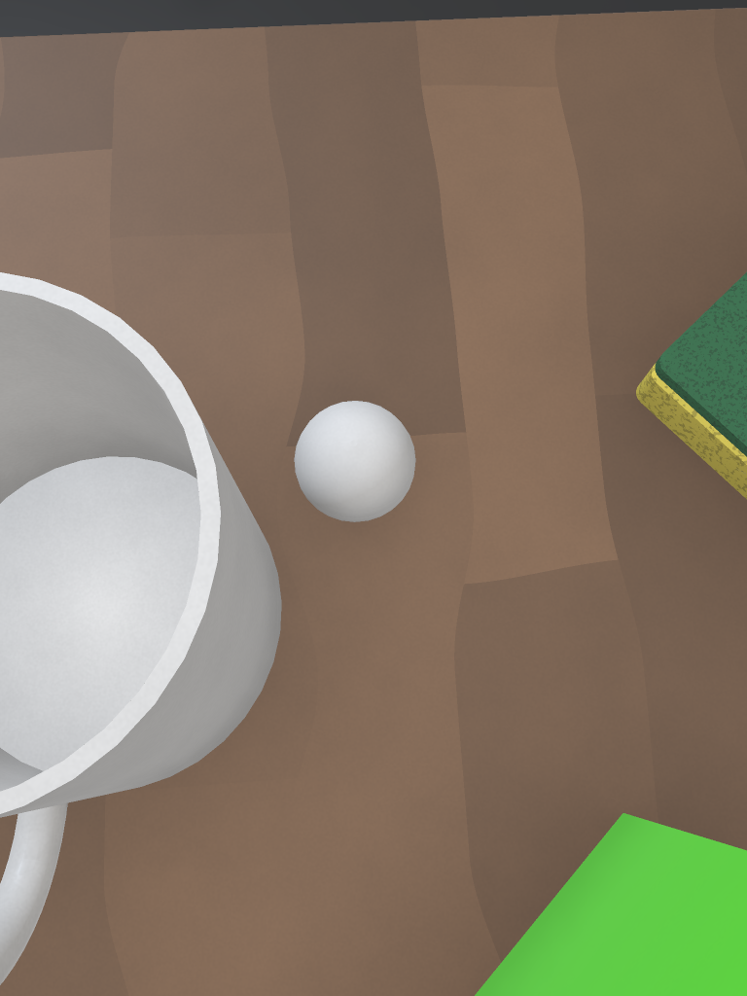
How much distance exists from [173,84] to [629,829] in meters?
0.238

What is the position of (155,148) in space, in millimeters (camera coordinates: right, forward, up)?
(-63, 270, 101)

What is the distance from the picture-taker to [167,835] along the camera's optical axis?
224 millimetres

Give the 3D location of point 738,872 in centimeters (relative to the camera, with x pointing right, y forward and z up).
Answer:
(5.8, 14.7, -5.9)

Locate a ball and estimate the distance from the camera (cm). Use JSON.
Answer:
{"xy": [355, 461], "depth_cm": 21.6}

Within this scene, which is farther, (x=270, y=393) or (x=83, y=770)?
(x=270, y=393)

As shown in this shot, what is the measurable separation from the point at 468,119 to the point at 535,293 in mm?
58

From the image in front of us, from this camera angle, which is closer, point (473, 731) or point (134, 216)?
point (473, 731)

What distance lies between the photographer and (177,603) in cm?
23.3

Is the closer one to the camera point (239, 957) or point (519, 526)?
point (239, 957)

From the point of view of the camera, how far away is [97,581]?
235 millimetres

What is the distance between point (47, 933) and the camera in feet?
0.716

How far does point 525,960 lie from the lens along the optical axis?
0.203 m

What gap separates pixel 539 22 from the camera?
0.921 ft

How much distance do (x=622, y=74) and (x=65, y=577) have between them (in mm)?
214

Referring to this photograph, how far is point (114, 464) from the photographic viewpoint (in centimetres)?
24.2

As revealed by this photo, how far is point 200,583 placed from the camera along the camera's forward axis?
0.457ft

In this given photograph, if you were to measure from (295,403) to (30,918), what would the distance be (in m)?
0.136
